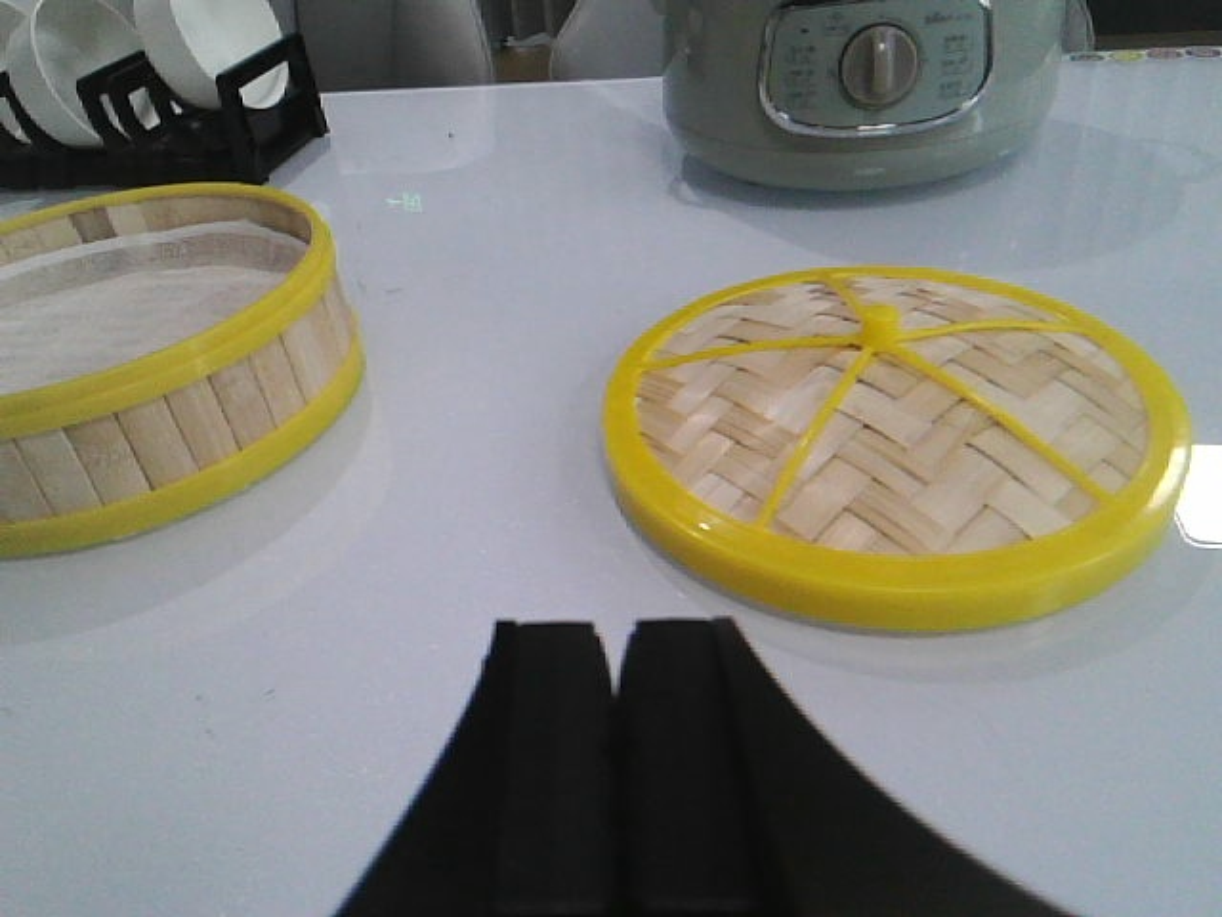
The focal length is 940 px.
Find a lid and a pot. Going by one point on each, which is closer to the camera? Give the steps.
Lid: pixel (896, 440), depth ≈ 32.5 cm
Pot: pixel (860, 86), depth ≈ 49.8 cm
Depths: 32.5 < 49.8
Closer to the camera: lid
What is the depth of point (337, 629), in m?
0.324
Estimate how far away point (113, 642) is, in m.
0.329
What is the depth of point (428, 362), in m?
0.465
